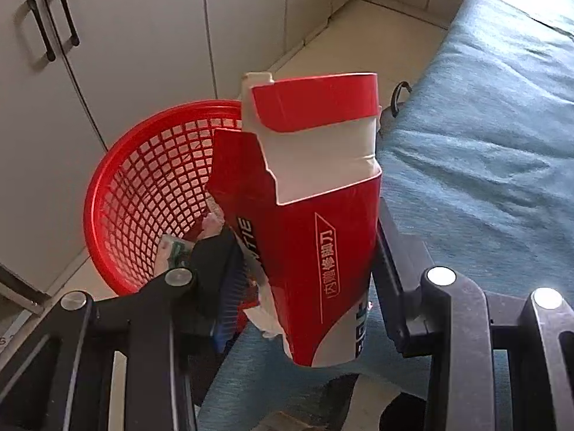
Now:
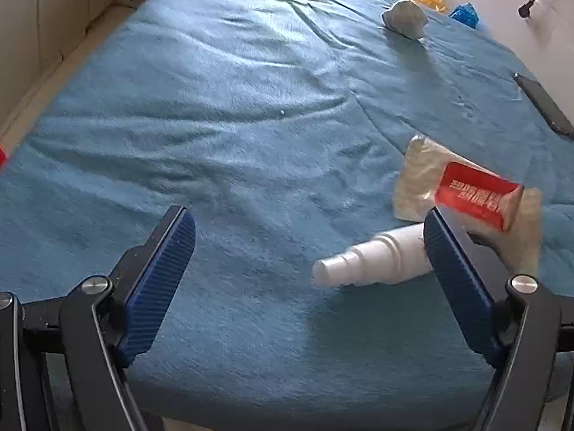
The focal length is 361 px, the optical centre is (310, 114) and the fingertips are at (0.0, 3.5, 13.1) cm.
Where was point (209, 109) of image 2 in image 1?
[538, 142]
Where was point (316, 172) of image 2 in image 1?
out of view
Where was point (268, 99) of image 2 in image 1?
out of view
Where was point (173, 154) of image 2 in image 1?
[518, 181]
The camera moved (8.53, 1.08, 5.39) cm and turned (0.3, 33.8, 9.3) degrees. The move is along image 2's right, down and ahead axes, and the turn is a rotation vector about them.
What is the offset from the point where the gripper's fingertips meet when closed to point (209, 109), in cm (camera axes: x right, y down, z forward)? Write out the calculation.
Match in image 1: (538, 142)
Lens distortion: too large to triangulate
Depth by eye ≈ 24.2 cm
Right of the camera ≈ -7.0 cm
Down from the camera ≈ -0.3 cm
From the fingertips = (right, down, depth) − fingertips = (-7.0, -0.3, 24.2) − (0.0, 3.5, 13.1) = (-7.0, -3.8, 11.1) cm
Between the fingers? no
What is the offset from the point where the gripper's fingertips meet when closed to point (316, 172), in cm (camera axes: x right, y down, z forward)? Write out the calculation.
Match in image 1: out of view, so can't triangulate
Depth by eye ≈ 23.6 cm
Right of the camera = (x − centre x) × depth ÷ focal length = (316 − 310) × 23.6 ÷ 361 = 0.4 cm
Down from the camera = (y − centre y) × depth ÷ focal length = (172 − 114) × 23.6 ÷ 361 = 3.8 cm
From the fingertips = (right, down, depth) − fingertips = (0.4, 3.8, 23.6) − (0.0, 3.5, 13.1) = (0.4, 0.3, 10.5) cm
Between the fingers? no
